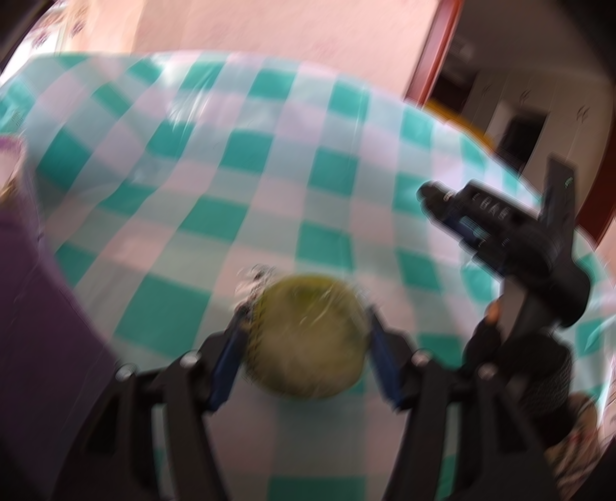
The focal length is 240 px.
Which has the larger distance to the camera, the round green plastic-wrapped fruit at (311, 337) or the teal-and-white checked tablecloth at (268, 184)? The teal-and-white checked tablecloth
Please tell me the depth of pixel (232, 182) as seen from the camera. 0.259 metres
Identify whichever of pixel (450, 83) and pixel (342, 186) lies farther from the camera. Pixel (450, 83)
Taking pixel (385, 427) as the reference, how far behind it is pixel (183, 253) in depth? 0.060 metres
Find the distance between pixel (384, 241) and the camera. 0.268 metres
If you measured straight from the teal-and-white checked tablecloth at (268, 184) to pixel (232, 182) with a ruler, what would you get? 0.044 metres
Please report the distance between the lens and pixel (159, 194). 0.221 metres
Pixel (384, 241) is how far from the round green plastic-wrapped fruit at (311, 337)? 0.199 metres
